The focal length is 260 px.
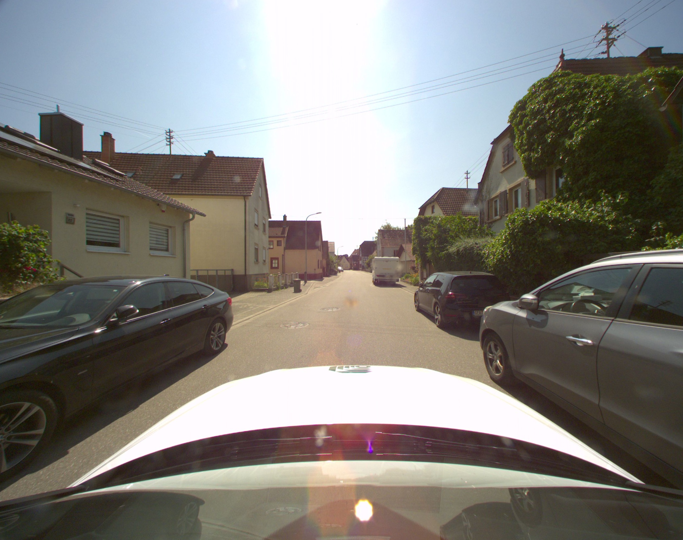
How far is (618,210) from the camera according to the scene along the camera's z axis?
20.0ft

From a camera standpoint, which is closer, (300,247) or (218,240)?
(218,240)

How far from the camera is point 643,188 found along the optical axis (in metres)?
6.88

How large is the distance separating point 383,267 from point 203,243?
1471 cm

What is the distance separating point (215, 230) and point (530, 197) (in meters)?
18.0

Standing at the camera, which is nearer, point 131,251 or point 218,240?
point 131,251

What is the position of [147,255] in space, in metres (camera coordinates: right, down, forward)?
(-7.80, -0.51, 10.00)

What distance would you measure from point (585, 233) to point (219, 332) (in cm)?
823

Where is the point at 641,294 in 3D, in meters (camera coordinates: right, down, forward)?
(2.03, 0.18, 1.76)

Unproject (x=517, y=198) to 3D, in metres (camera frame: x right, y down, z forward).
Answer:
(8.39, -3.36, 12.51)

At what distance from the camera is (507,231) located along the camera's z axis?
6.69 meters

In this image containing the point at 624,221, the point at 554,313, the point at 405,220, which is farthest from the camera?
the point at 405,220

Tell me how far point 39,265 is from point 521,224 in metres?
10.6

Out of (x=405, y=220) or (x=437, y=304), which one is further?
(x=405, y=220)

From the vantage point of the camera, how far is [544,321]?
98.9 inches

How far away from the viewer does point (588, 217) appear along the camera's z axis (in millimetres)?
6051

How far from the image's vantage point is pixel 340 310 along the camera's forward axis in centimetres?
947

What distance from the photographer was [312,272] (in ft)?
123

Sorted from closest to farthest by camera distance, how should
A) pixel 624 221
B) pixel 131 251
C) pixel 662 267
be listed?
1. pixel 662 267
2. pixel 624 221
3. pixel 131 251

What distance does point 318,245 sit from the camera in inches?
1479

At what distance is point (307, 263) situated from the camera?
122 feet

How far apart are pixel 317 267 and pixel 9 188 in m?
31.6

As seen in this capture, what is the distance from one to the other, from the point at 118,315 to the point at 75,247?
23.5 ft
